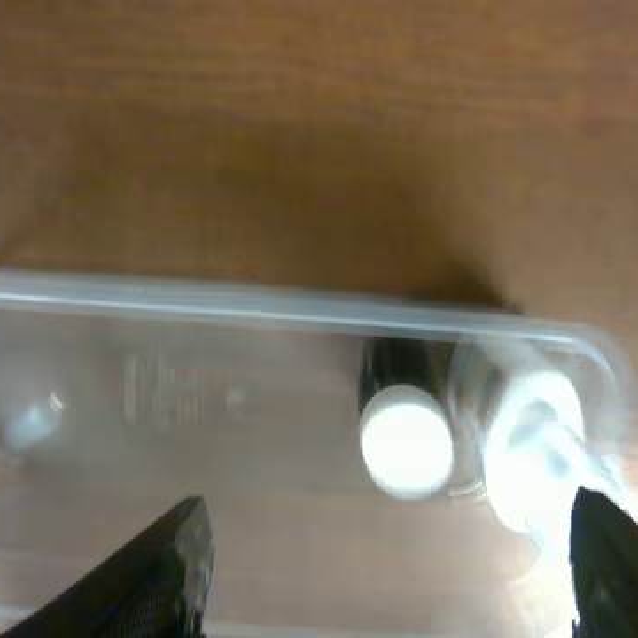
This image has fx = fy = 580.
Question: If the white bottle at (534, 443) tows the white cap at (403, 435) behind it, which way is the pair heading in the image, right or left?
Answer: right

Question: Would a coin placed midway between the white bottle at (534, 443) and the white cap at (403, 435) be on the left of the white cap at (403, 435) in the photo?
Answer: no

